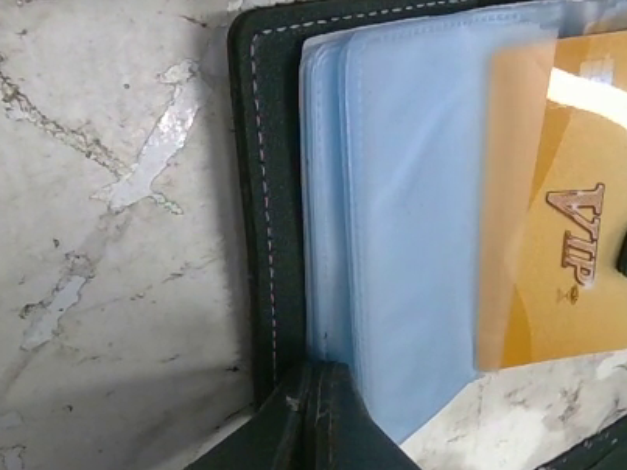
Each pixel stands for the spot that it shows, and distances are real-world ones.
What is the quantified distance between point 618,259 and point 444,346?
0.167 feet

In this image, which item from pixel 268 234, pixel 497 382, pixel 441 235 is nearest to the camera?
pixel 268 234

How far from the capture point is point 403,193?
0.448ft

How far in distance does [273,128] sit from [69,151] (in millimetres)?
34

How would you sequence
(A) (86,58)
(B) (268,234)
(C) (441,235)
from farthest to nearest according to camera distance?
(C) (441,235), (B) (268,234), (A) (86,58)

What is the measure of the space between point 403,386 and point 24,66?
104 millimetres

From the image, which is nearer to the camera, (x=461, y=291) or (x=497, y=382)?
(x=461, y=291)

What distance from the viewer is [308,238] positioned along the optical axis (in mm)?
130

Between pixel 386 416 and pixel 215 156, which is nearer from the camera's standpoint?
pixel 215 156

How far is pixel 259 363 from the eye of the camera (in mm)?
139

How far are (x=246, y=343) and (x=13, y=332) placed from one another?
46 millimetres

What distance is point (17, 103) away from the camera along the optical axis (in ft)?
0.338

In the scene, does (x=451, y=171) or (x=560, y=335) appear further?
(x=560, y=335)

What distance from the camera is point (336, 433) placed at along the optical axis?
0.321 feet

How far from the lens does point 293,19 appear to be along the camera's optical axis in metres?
0.117

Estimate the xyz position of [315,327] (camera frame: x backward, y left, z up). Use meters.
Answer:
(-0.139, -0.001, -0.019)

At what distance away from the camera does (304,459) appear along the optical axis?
9.7cm

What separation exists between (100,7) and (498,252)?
102 millimetres

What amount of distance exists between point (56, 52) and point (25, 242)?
30 mm

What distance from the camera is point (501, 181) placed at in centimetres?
15.2

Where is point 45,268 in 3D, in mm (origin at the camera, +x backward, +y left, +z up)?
(-113, 44, -6)

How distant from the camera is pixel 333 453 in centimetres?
8.9

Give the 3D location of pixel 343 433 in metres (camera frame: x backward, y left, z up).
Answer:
(-0.098, -0.004, -0.029)
